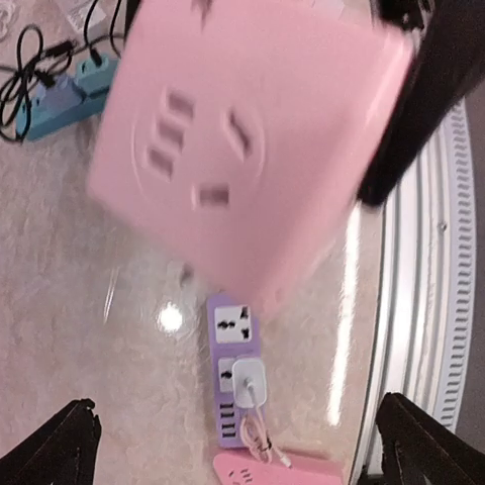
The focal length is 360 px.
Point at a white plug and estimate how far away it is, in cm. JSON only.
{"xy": [249, 373], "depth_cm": 28.8}
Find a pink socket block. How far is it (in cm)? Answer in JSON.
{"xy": [249, 108], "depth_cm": 5.4}
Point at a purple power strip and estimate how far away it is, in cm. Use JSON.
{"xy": [233, 328], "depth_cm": 33.6}
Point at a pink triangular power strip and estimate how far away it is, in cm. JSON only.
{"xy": [235, 467], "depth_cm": 31.1}
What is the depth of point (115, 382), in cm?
35.9
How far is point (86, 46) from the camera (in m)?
0.424
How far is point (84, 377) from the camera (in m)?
0.361
